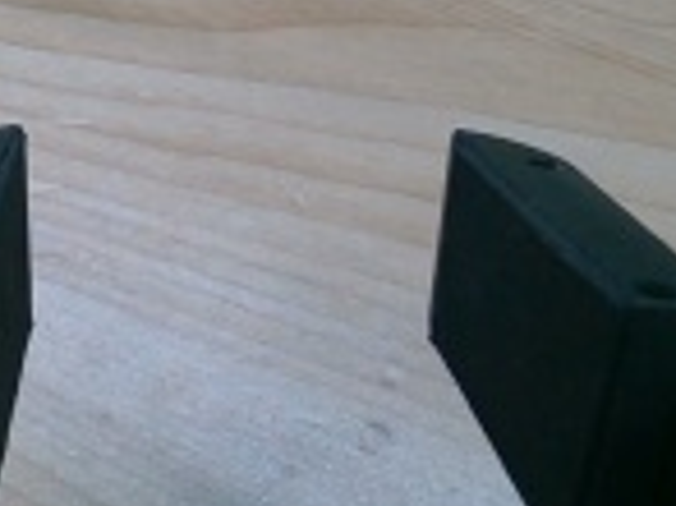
**Question:** Check: the spot at pixel (89, 466) nearer than 28 centimetres to camera?
**Answer:** Yes

**Question:** distance camera the spot at pixel (457, 94)
**Answer:** About 18.4 centimetres

**Question:** Compute the depth of the spot at pixel (172, 365) in camera coordinates.
**Answer:** About 14.6 centimetres

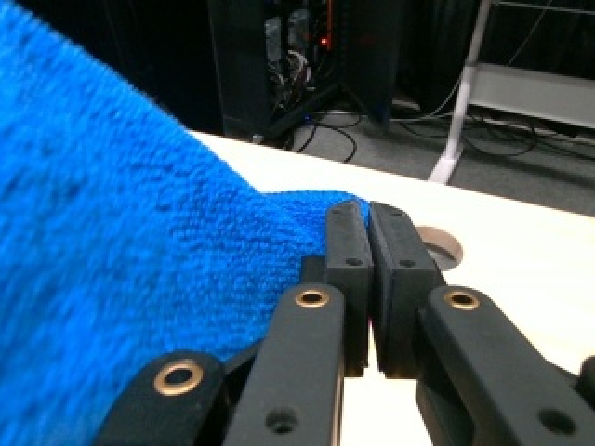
**Question:** Check: the spot at pixel (190, 90) nearer than 190 centimetres to camera?
**Answer:** Yes

**Question:** distance camera the spot at pixel (263, 21)
**Answer:** About 133.2 centimetres

**Question:** Compute the depth of the spot at pixel (320, 203) in camera coordinates.
**Answer:** About 13.1 centimetres

